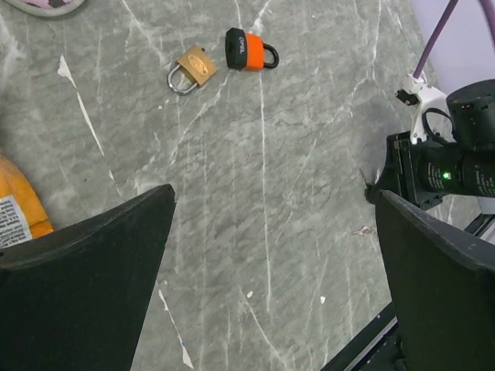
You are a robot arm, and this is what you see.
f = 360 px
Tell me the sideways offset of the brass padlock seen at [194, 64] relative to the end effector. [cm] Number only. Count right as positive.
-10.0
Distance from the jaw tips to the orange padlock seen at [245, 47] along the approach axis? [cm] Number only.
28.2
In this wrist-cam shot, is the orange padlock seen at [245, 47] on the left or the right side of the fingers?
left
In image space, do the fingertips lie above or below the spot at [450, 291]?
above
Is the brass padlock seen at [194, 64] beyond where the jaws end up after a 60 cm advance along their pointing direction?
no
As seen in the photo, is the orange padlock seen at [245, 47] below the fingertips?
no
